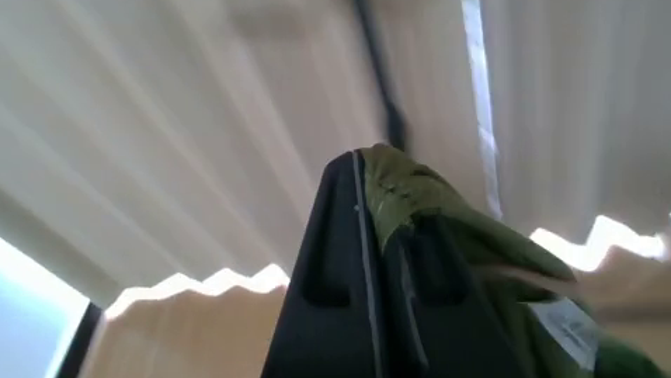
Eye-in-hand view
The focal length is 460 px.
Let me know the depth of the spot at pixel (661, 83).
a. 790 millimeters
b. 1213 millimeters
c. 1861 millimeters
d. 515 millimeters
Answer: a. 790 millimeters
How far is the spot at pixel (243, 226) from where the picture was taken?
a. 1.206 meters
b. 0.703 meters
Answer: a. 1.206 meters
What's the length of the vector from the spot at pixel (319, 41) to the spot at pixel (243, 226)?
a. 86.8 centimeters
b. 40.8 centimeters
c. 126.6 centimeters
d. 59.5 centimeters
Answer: d. 59.5 centimeters
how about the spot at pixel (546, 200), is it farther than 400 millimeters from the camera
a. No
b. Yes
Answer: b. Yes
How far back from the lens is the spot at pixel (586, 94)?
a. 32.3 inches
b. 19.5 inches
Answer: a. 32.3 inches
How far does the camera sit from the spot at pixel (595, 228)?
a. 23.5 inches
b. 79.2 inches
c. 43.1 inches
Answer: c. 43.1 inches
